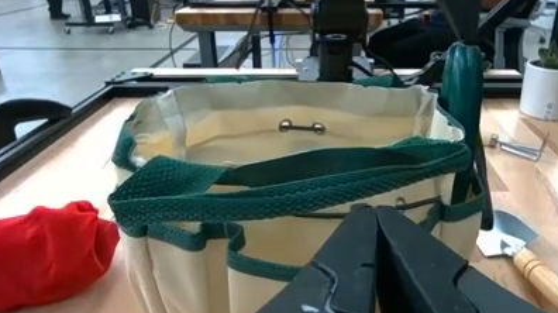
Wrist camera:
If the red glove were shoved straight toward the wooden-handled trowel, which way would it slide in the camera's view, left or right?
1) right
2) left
1
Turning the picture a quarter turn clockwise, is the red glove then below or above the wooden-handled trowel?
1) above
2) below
1
